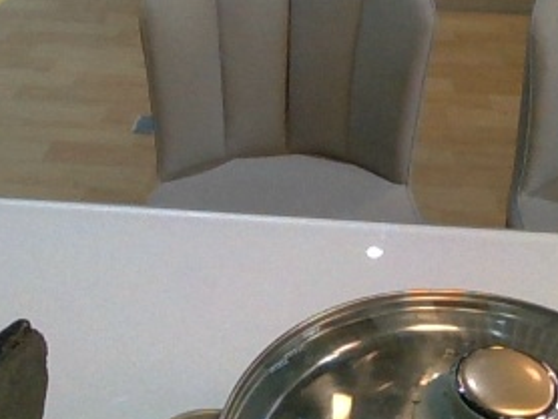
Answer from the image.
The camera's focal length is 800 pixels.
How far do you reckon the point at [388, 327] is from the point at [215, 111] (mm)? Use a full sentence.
The real-world distance between the point at [388, 327] and the point at [215, 111] is approximately 1057 mm.
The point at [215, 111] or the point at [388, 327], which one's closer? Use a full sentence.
Out of the point at [388, 327] and the point at [215, 111], closest to the camera is the point at [388, 327].
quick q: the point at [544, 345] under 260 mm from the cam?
No
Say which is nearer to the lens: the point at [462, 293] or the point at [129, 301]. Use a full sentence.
In the comparison between the point at [462, 293] and the point at [129, 301], the closer to the camera is the point at [462, 293].
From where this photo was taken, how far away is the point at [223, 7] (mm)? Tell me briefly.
The depth at the point at [223, 7] is 1393 mm.
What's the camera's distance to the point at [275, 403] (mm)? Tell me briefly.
The point at [275, 403] is at a depth of 408 mm.
